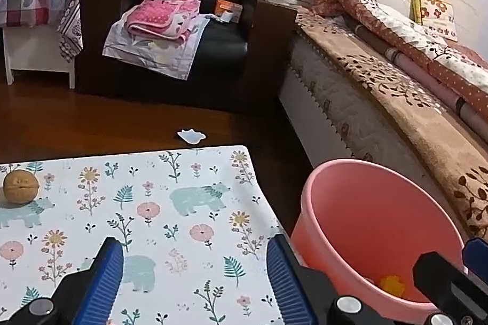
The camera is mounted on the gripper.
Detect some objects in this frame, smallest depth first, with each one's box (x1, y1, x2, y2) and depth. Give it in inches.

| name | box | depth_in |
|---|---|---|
| yellow object | [3, 170, 39, 204] | 11.0 |
| yellow object | [378, 275, 406, 298] | 14.9 |
| pink plastic bucket | [292, 159, 463, 324] | 16.4 |

